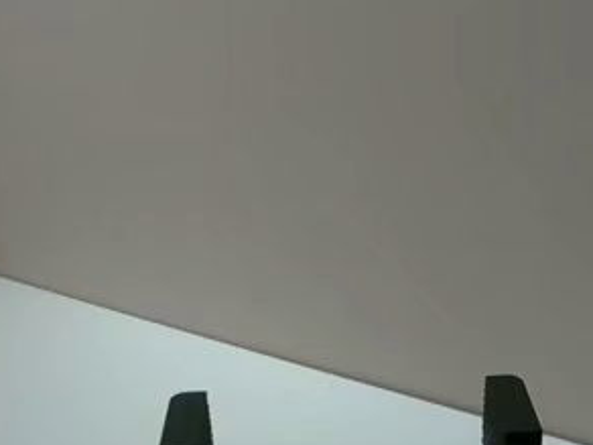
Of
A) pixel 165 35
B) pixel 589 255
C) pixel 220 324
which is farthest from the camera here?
pixel 220 324

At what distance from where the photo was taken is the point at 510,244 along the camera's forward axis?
0.45m

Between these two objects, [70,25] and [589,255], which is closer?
[589,255]

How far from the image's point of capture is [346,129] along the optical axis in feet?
1.55

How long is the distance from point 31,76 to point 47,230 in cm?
18.6

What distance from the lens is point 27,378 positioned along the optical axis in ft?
2.21

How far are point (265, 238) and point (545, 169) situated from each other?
9.26 inches

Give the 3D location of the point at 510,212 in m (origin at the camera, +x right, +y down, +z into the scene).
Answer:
(0.118, -0.006, 0.434)

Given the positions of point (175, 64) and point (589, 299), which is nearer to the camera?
point (589, 299)

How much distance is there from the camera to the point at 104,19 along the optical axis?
55.7 cm

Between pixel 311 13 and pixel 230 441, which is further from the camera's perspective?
pixel 230 441

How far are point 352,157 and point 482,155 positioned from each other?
8.8 cm

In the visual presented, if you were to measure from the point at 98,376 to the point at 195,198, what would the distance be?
0.566 feet

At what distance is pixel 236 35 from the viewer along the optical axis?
0.48m

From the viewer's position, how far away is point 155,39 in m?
0.53

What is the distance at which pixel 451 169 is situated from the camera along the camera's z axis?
0.44 meters

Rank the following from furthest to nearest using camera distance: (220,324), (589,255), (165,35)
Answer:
1. (220,324)
2. (165,35)
3. (589,255)

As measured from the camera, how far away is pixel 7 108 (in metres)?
0.70

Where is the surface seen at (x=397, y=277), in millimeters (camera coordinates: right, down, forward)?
(66, 35, 519)

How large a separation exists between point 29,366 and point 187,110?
0.922ft

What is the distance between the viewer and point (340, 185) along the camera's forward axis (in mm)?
502

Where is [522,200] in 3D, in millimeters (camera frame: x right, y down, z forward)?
(122, -12, 424)

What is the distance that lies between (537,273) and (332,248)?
0.15m
